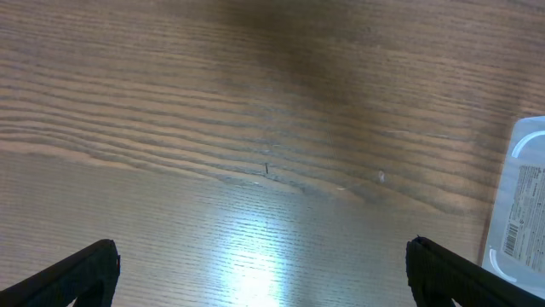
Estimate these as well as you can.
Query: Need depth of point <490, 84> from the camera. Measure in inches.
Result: roughly 9.9 inches
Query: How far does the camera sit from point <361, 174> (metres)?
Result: roughly 0.261 metres
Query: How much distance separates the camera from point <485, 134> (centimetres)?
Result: roughly 25.5 centimetres
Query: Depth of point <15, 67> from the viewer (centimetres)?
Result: roughly 25.5 centimetres
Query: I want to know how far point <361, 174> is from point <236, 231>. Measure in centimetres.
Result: roughly 13.2 centimetres
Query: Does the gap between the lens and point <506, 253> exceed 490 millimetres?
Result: nope
